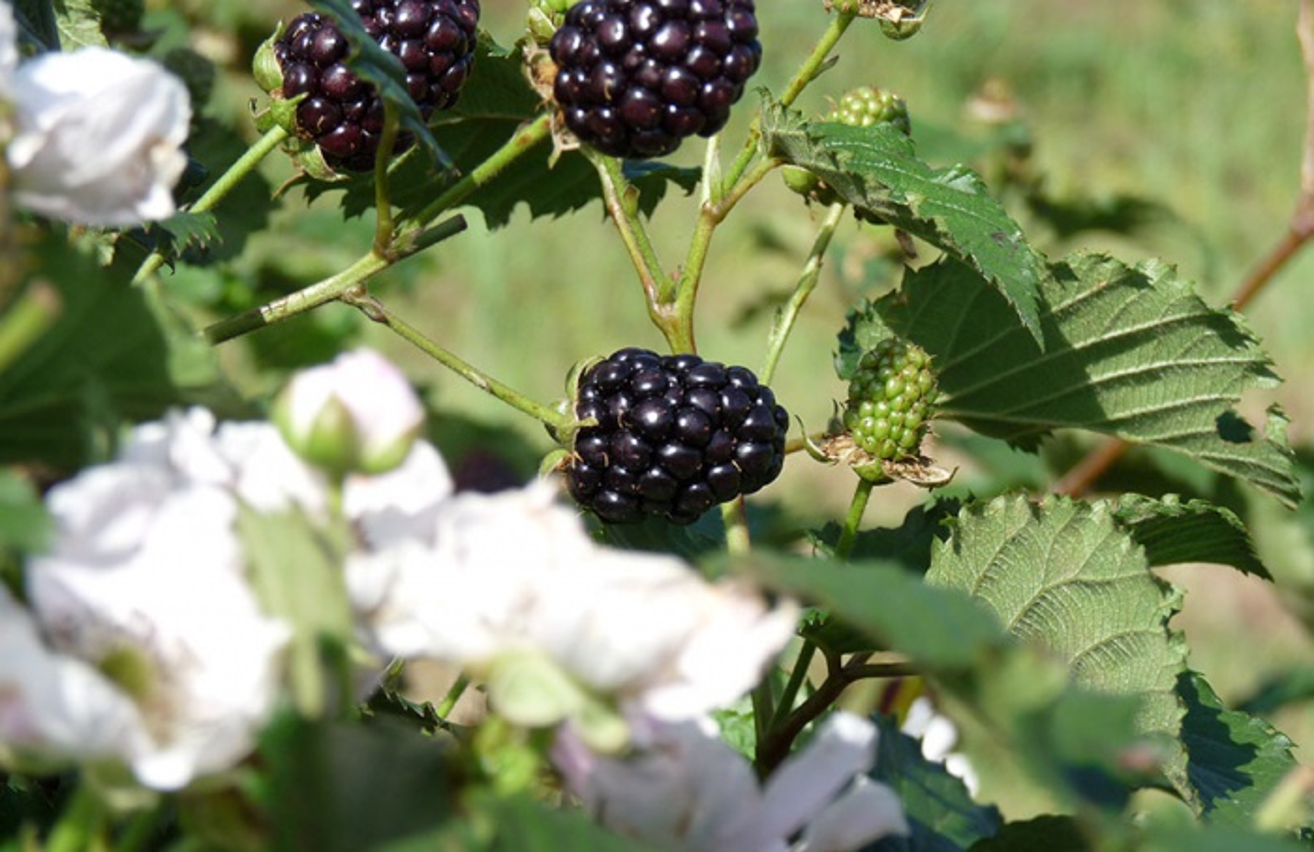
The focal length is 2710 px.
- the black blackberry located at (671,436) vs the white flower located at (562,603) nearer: the white flower
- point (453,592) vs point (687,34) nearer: point (453,592)
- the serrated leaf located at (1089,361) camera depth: 34.3 cm
